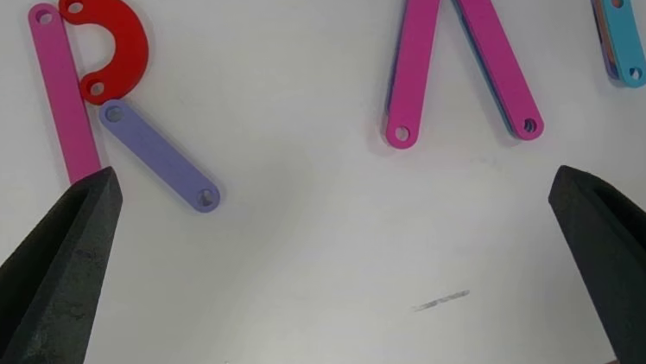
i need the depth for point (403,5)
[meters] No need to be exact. 0.37
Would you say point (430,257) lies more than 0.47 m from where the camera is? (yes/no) No
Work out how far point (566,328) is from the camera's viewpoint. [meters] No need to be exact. 0.36
